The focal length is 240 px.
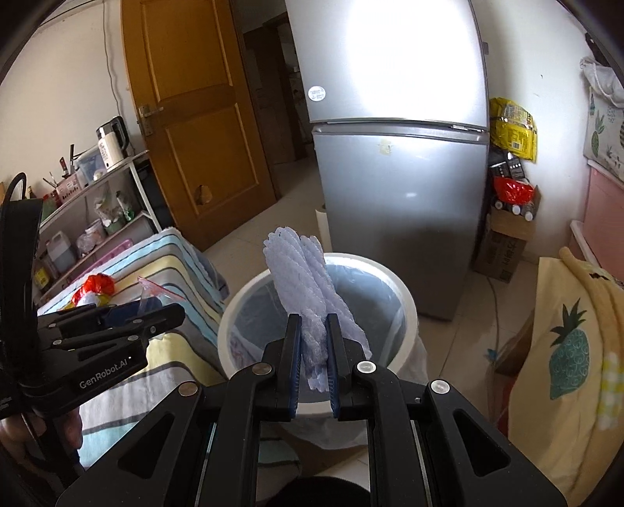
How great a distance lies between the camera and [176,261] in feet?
1.270

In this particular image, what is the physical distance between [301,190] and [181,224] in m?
1.032

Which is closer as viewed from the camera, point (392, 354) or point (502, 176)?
point (392, 354)

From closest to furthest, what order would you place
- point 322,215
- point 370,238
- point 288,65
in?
1. point 370,238
2. point 322,215
3. point 288,65

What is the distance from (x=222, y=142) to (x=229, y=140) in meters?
0.056

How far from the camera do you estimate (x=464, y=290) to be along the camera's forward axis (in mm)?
805

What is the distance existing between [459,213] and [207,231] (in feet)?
4.457

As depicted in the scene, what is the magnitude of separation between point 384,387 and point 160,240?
533mm

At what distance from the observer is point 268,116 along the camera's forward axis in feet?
8.321

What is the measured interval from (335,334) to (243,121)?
1638 millimetres

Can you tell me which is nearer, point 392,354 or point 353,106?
point 392,354

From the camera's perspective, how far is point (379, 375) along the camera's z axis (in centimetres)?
7.1

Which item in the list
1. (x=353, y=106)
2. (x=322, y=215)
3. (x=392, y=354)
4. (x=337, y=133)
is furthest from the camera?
(x=322, y=215)

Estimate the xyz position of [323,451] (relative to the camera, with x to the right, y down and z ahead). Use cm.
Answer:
(2.3, 34.9, 34.2)

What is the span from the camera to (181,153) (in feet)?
3.666

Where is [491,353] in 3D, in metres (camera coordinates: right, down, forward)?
(0.590, 0.298, 0.572)

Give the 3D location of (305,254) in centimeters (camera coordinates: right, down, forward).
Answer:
(-0.3, -0.5, 15.3)

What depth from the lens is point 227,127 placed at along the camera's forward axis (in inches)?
50.45

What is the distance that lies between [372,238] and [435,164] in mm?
307

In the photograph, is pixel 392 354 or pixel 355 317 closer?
pixel 392 354

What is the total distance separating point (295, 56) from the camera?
2.464 m

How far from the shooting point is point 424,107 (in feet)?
1.281

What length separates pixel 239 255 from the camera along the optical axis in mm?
1303
